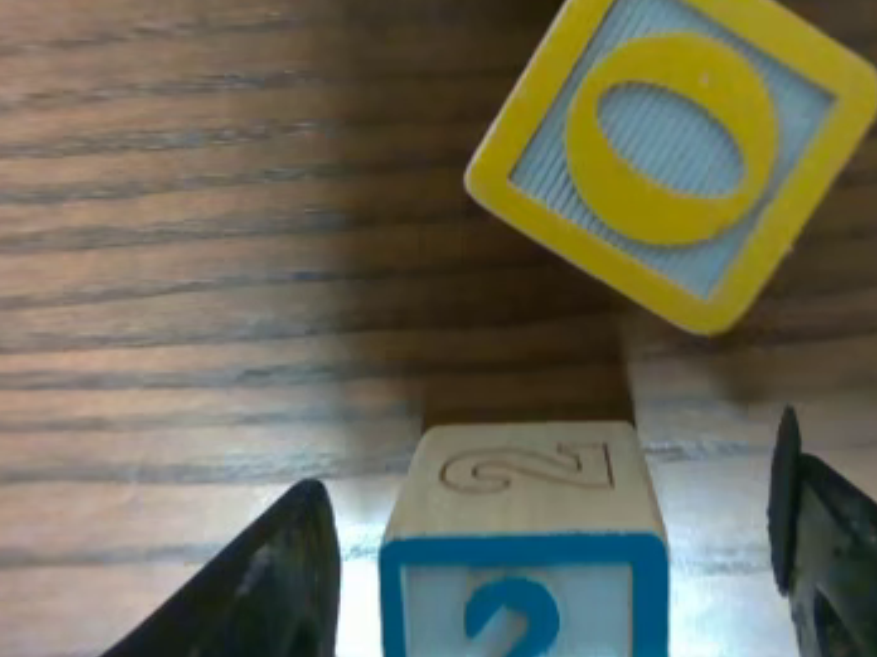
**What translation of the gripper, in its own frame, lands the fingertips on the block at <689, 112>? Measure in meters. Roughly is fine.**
right by 0.01 meters / up by 0.05 meters / forward by 0.00 meters

